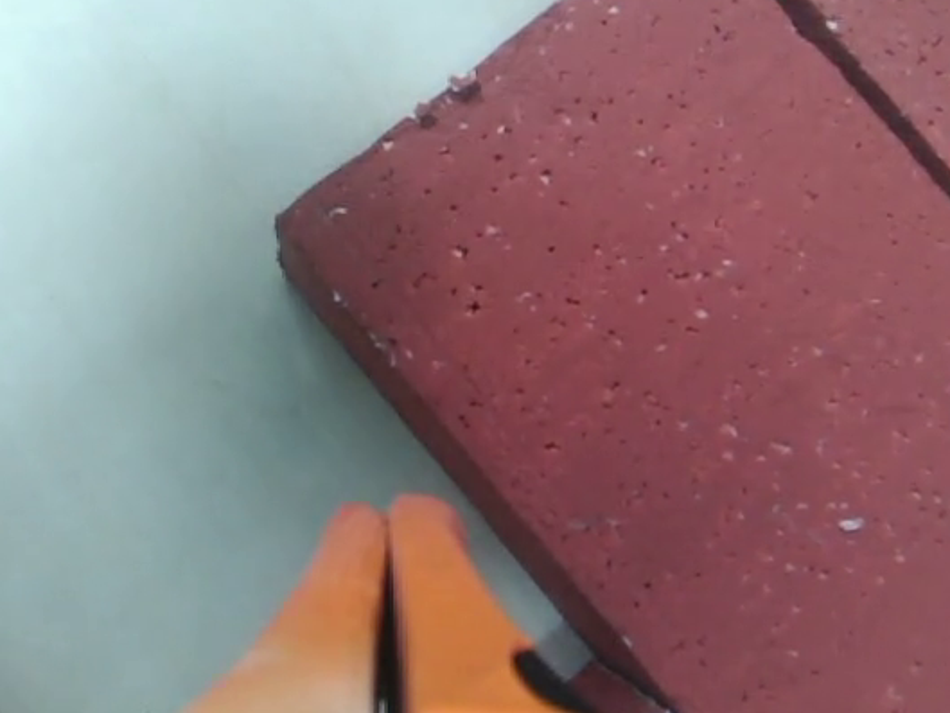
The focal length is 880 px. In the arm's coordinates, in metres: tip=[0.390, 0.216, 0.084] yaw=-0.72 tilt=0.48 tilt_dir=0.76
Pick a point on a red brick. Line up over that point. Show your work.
Red brick: pixel (652, 281)
Spot straight below the gripper: (367, 511)
Error right in the image ≈ 0.057 m
Error up in the image ≈ 0.052 m
Image right, in the arm's axes = (cos(yaw), sin(yaw)) = (cos(-0.72), sin(-0.72)) = (0.752, -0.659)
Image up, in the arm's axes = (-sin(yaw), cos(yaw)) = (0.659, 0.752)
Move = error right * image right + error up * image up = 0.057 * (0.752, -0.659) + 0.052 * (0.659, 0.752) = (0.077, 0.002) m
Target = tip + move = (0.390, 0.216) + (0.077, 0.002) = (0.467, 0.218) m
Distance to move = sqrt(0.077^2 + 0.002^2) = 0.077 m
Lined up before moving (within 0.02 m)? 0.077 >= 0.02, so no
